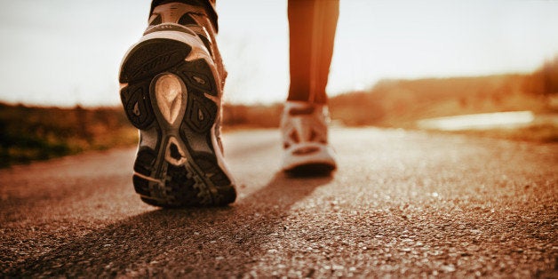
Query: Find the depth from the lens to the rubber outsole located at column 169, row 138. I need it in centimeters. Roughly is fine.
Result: Around 39 cm
